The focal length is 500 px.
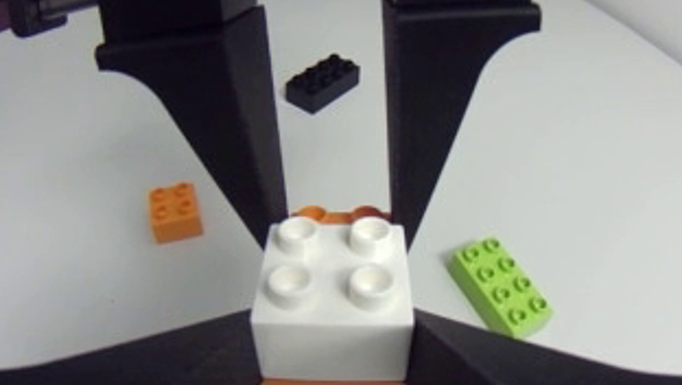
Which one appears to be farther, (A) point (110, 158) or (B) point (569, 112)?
(B) point (569, 112)

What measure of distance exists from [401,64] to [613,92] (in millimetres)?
462

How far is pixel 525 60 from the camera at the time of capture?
1.623 feet

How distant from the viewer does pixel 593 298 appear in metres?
0.29

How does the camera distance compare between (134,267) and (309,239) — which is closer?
(309,239)

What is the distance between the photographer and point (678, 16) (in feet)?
1.72

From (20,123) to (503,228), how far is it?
424 millimetres

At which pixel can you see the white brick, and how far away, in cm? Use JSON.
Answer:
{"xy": [337, 307], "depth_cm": 9.7}

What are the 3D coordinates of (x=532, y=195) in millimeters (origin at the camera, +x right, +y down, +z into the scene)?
(142, 3, 351)

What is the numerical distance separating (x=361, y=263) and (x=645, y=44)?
64.8 cm

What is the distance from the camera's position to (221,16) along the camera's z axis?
9.9 centimetres

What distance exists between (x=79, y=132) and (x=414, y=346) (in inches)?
15.11

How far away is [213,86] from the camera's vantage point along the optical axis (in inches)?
4.08

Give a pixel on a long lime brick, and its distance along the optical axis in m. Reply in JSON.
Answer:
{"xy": [501, 285], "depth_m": 0.273}

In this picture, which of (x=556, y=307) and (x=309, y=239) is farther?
(x=556, y=307)

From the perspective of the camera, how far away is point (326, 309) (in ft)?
0.32

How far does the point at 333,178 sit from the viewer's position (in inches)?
14.03

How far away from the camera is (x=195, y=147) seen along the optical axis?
11.5 cm

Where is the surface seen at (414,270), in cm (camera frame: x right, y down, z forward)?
(4.5, 4.8, 30.2)
